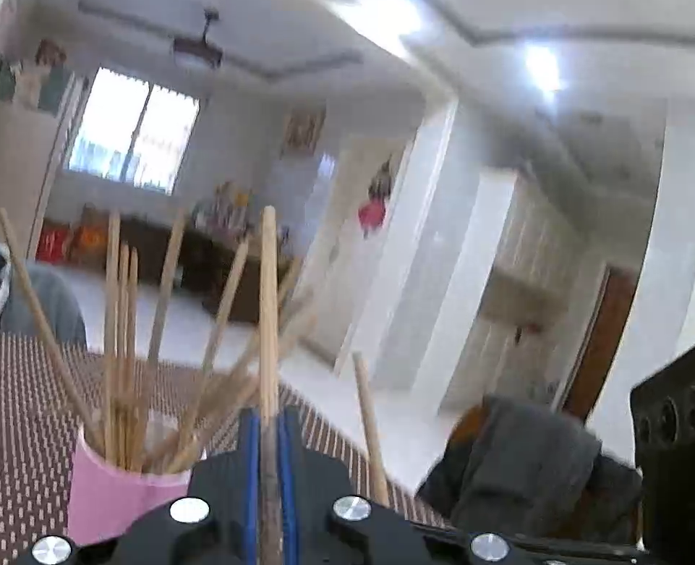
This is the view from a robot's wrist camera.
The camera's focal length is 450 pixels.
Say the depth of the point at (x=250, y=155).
Looks like 4.91 m.

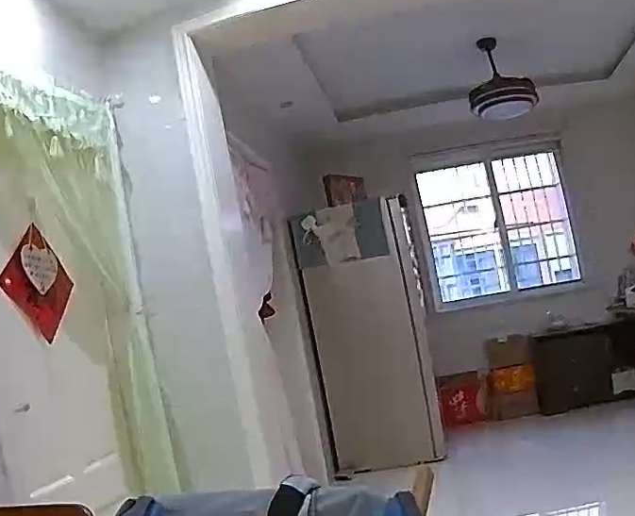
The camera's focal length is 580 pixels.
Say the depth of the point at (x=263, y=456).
Looks like 2.25 m.

